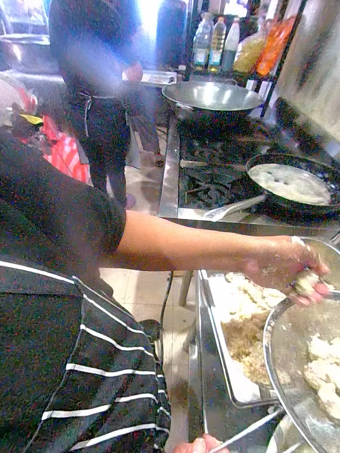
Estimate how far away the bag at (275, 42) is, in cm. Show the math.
Edges: (287, 17), (262, 76)
True span ≈ 44.0 cm
Span in pixels = sqrt((287 - 262)^2 + (76 - 17)^2) = 64 px
Focal length ≈ 200 px
Distance from the camera = focal length * true span / span in pixels = 200 * 44.0 / 64 = 137.5 cm
